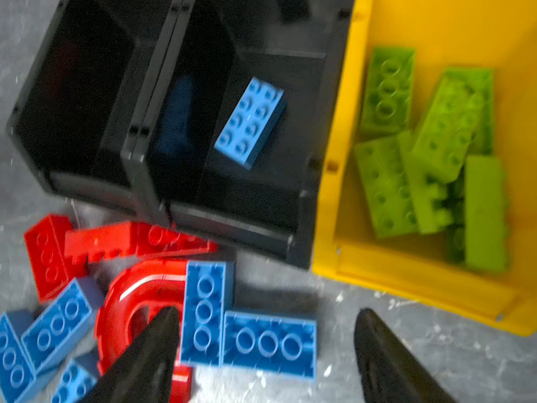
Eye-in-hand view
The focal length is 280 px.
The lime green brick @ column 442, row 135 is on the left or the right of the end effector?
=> right
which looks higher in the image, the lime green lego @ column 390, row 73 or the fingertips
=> the lime green lego @ column 390, row 73
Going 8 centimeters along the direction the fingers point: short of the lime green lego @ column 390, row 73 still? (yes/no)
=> yes
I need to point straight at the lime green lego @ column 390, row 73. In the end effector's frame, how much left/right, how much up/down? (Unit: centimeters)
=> 9.5 centimeters right / 5.0 centimeters up
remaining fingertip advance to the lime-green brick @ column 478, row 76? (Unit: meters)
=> about 0.146 meters
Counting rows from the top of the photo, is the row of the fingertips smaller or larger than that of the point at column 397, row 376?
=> smaller
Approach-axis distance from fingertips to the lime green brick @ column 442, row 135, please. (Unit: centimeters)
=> about 10.0 centimeters
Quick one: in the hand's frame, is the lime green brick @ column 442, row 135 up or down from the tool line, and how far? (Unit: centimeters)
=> 2.3 centimeters up
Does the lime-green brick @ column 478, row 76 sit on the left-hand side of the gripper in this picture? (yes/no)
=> no
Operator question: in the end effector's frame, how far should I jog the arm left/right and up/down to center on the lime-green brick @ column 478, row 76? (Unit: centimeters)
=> 15.8 centimeters right / 4.8 centimeters up
